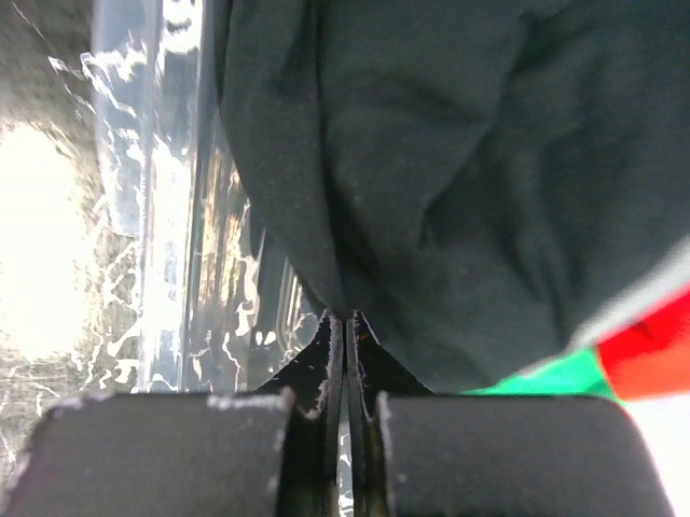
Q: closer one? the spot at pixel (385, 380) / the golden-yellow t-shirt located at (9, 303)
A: Not in this picture
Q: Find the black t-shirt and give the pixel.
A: (431, 163)
